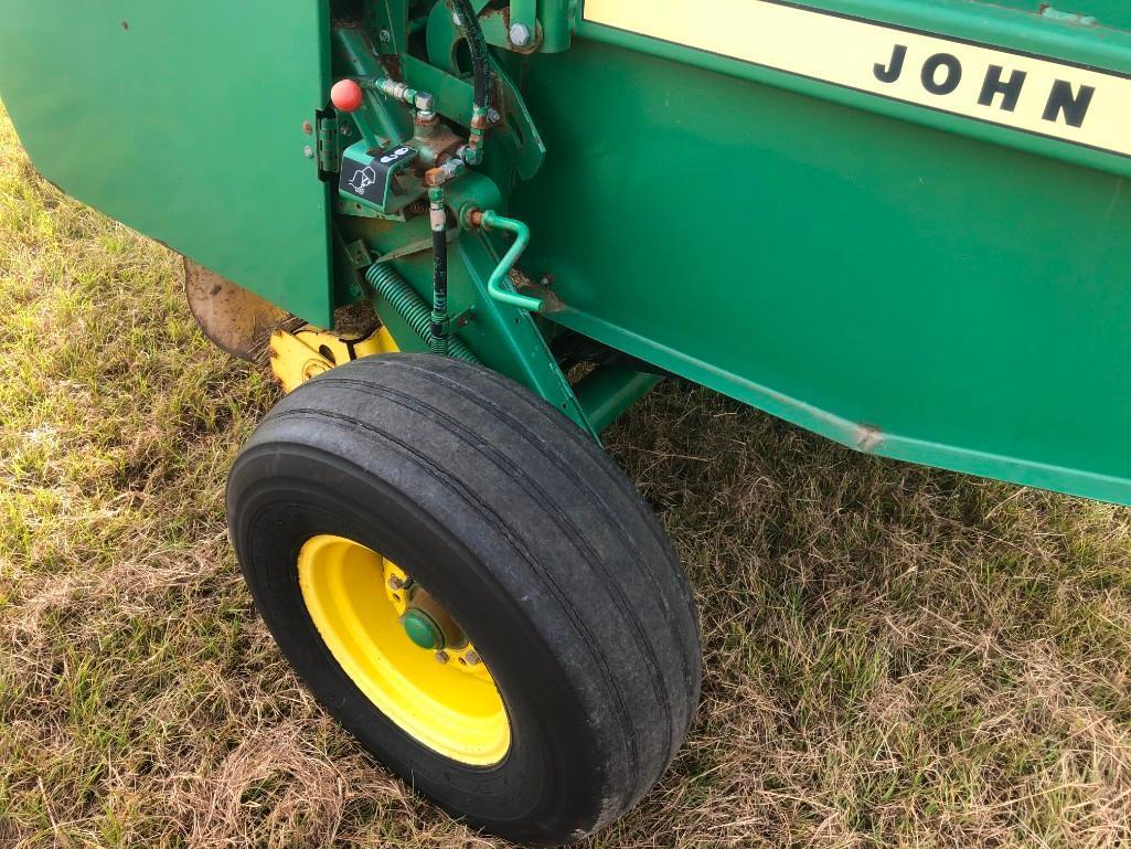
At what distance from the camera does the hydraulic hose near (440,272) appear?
~191.7 centimetres
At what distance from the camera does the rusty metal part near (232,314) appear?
~259.1 centimetres
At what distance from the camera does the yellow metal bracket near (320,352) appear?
~233.9 centimetres
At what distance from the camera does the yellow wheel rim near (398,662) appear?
~217.4 centimetres
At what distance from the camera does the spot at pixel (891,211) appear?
~175.1 centimetres
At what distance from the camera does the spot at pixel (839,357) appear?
~188.2 centimetres
